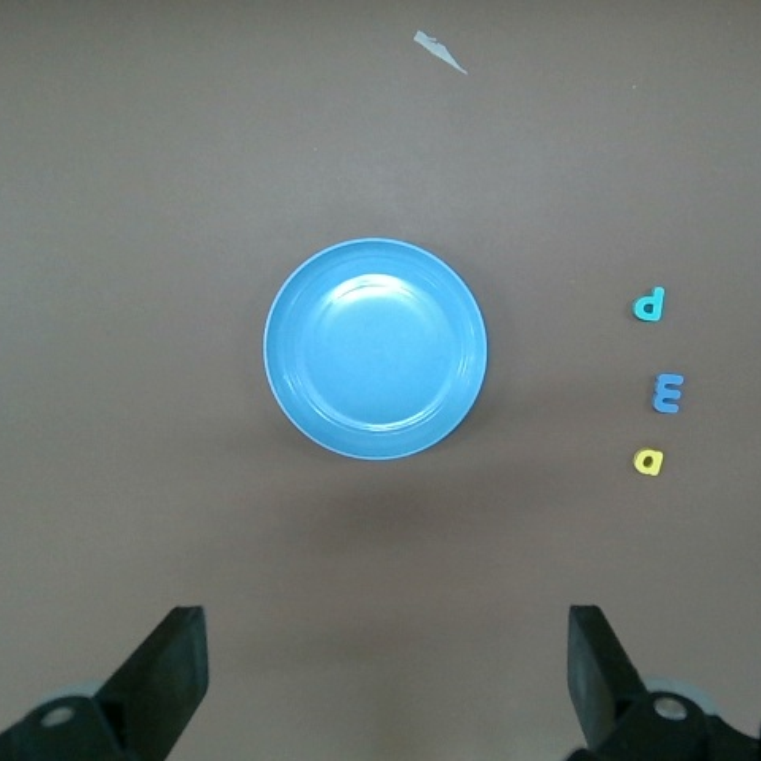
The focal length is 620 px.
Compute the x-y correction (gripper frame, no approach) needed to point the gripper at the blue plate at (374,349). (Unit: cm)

left by 3.9cm, up by 6.2cm

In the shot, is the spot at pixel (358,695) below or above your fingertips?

below

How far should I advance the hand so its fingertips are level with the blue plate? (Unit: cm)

approximately 40.7cm

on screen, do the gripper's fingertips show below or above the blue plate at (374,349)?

below

